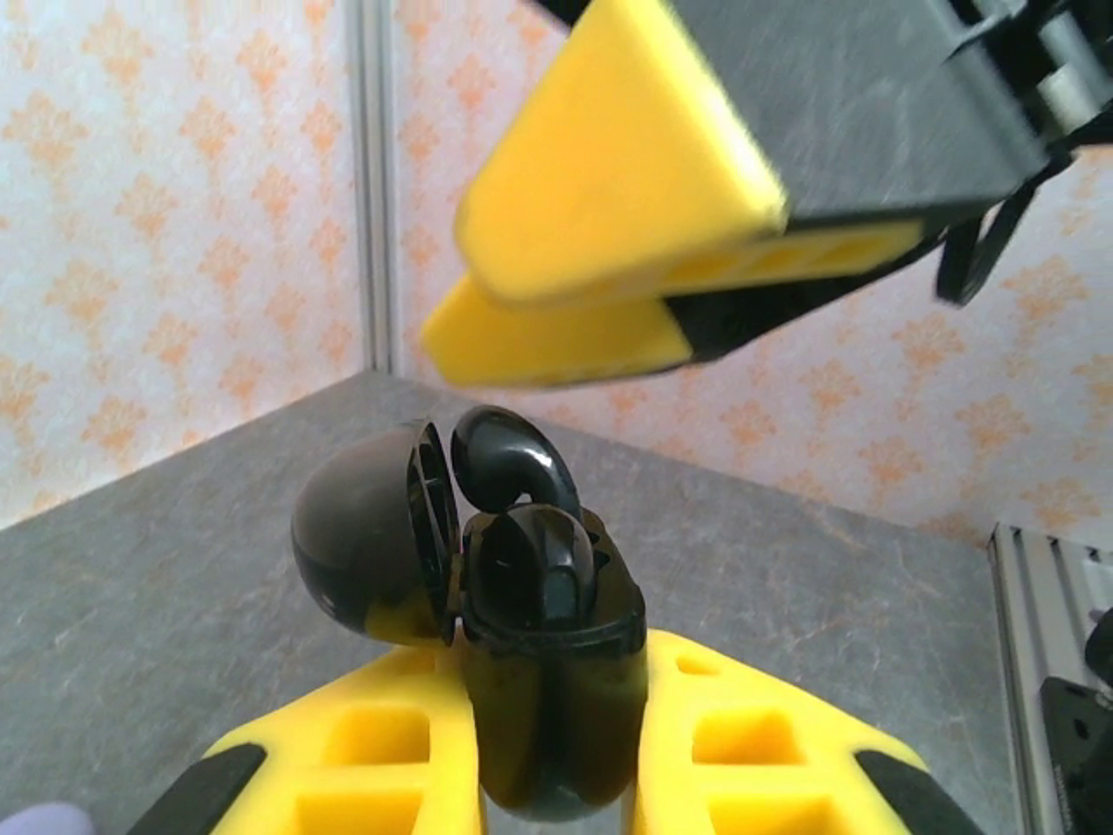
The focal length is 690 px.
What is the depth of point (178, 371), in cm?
66.9
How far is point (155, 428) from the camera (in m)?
0.660
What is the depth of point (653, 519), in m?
0.607
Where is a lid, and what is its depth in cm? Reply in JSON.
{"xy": [376, 522], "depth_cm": 6.6}
